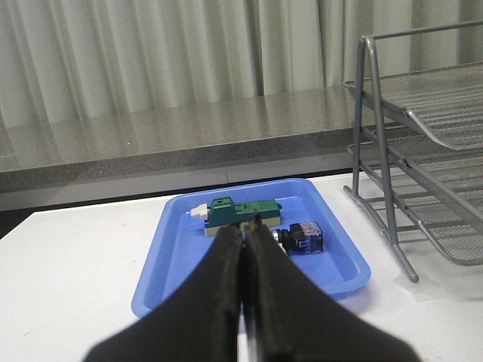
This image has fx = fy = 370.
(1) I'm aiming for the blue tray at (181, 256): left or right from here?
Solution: Left.
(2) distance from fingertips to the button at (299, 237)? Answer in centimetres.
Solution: 37.8 centimeters.
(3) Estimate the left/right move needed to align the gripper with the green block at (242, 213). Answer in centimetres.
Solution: 0.7 centimeters to the right.
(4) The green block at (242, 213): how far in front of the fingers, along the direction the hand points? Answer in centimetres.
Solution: 40.2 centimeters.
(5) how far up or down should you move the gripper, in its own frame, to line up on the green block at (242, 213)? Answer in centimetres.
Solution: 19.1 centimeters down.
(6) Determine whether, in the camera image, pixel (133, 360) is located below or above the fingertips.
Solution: Below.
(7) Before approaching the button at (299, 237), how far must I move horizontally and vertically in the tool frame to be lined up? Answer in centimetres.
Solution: 8.0 centimeters to the right, then 18.4 centimeters down.
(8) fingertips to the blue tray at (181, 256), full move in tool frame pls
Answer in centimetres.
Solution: 7.9 centimeters to the left, then 23.0 centimeters down, then 34.8 centimeters forward.
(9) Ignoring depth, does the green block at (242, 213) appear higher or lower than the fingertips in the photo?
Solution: Higher.
